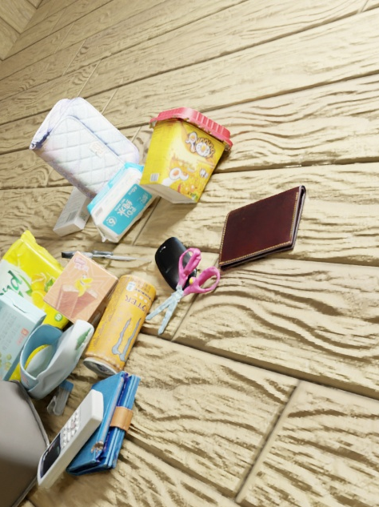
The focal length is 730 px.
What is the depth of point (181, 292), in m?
1.016
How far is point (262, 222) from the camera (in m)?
0.952
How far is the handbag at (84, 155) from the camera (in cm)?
137.5
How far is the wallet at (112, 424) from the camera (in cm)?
97.7
